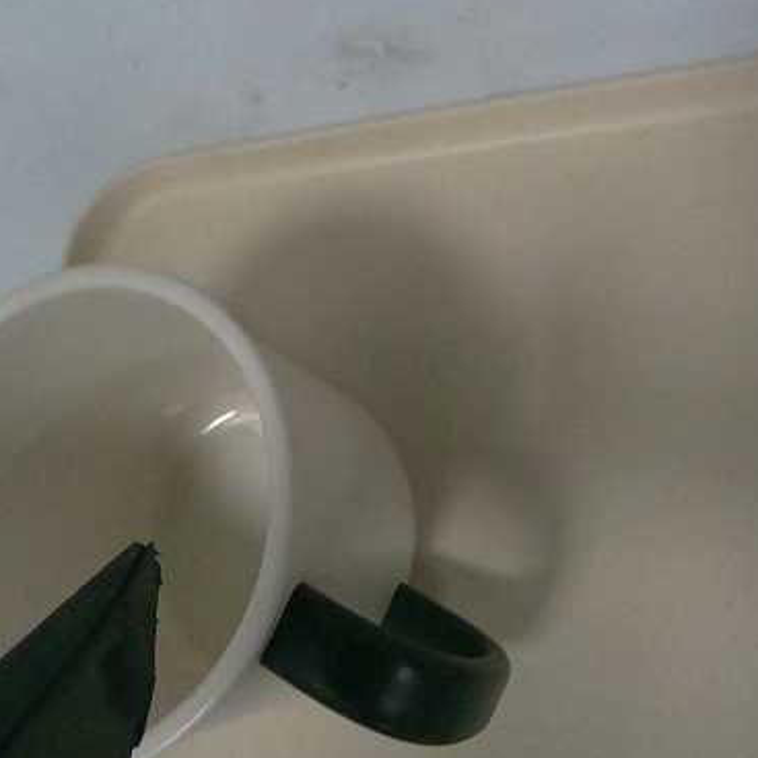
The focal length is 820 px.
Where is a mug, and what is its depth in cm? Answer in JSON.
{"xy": [110, 415], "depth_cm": 20.5}
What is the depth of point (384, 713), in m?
0.135
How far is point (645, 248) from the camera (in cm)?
21.0
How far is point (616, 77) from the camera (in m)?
0.226
